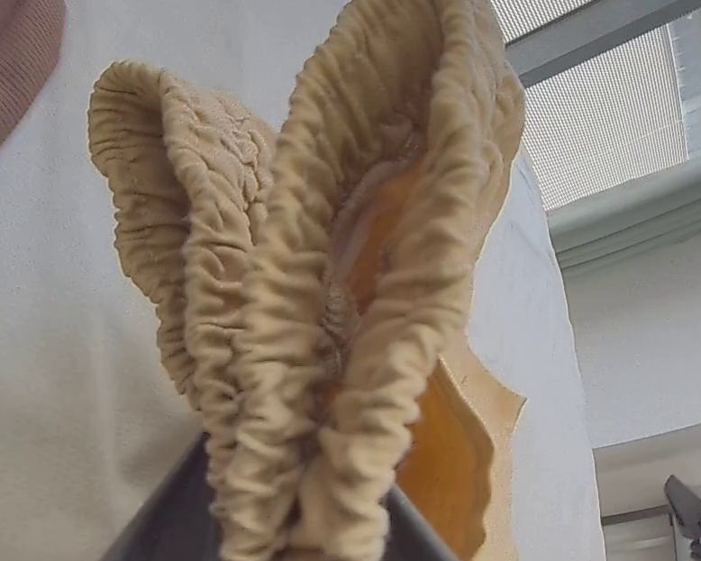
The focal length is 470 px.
pixel (95, 229) distance from viewpoint	0.15 meters.
deeper object, pixel (124, 472) vs pixel (513, 17)	Pixel (513, 17).
dist pixel (124, 472) to pixel (618, 518)	2.62 meters.
closer: pixel (618, 518) or pixel (102, 18)	Pixel (102, 18).
pixel (279, 38) / pixel (95, 229) distance	0.21 meters.
